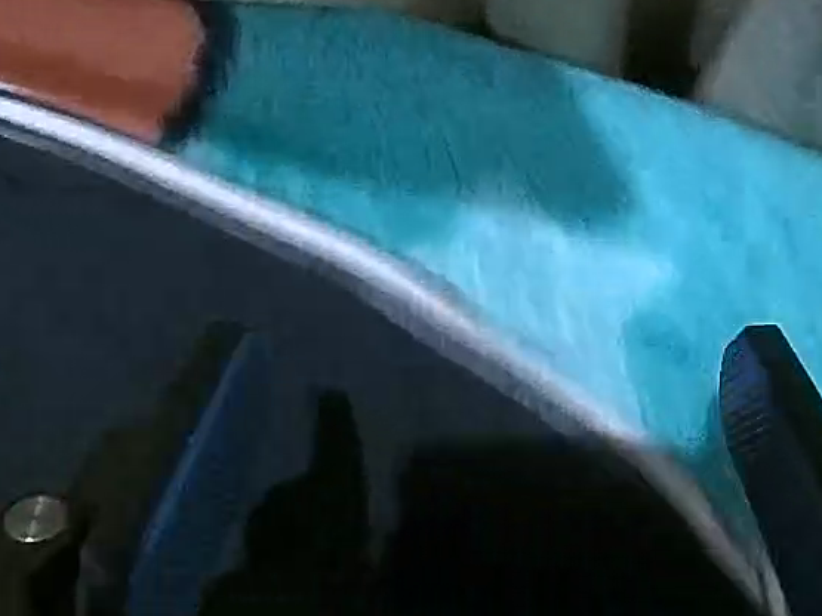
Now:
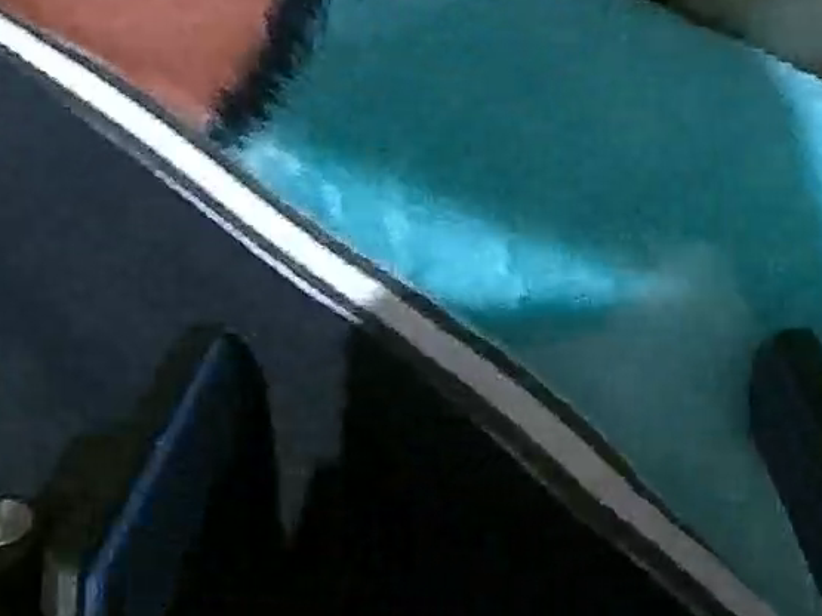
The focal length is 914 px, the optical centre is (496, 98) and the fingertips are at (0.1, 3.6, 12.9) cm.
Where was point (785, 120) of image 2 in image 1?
[628, 125]
